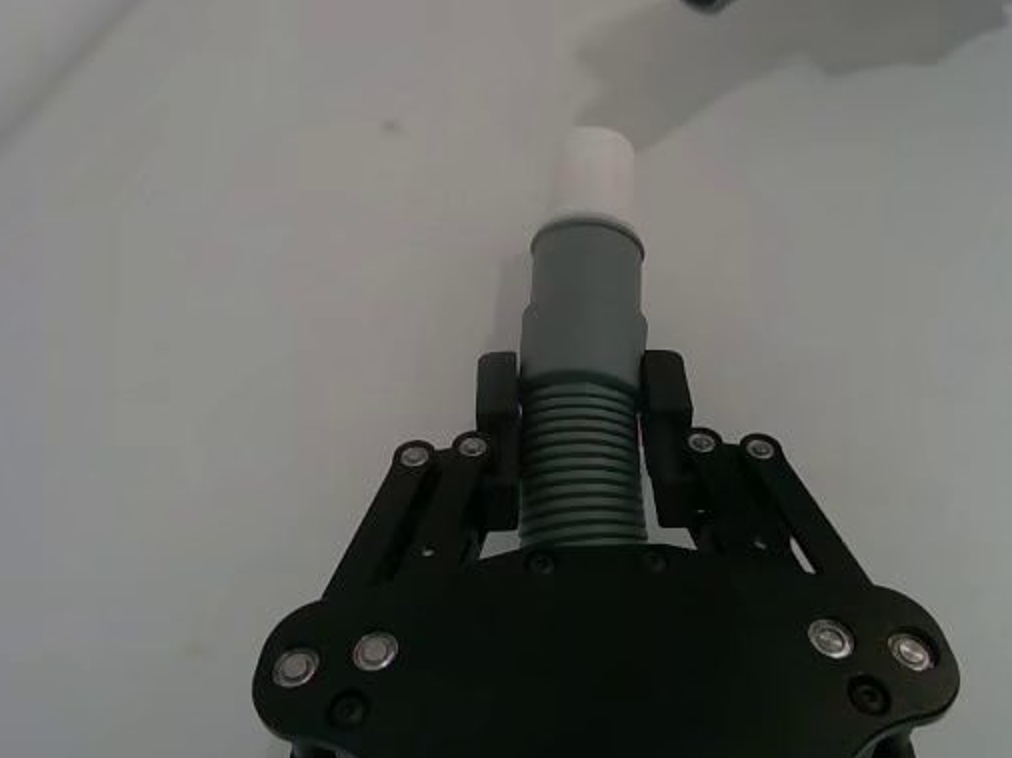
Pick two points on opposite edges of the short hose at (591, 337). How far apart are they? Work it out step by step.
True span ≈ 2.4 cm
Edges: (520, 337), (644, 337)
Span in pixels = 644 - 520 = 124 px
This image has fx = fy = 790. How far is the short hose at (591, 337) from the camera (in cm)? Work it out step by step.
Depth = focal length × true span / span in pixels = 790 × 2.4 / 124 = 15.3 cm
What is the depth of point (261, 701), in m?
0.086
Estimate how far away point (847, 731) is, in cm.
8.2
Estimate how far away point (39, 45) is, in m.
0.284
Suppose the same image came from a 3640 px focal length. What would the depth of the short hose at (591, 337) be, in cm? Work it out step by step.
Depth = focal length × true span / span in pixels = 3640 × 2.4 / 124 = 70.5 cm
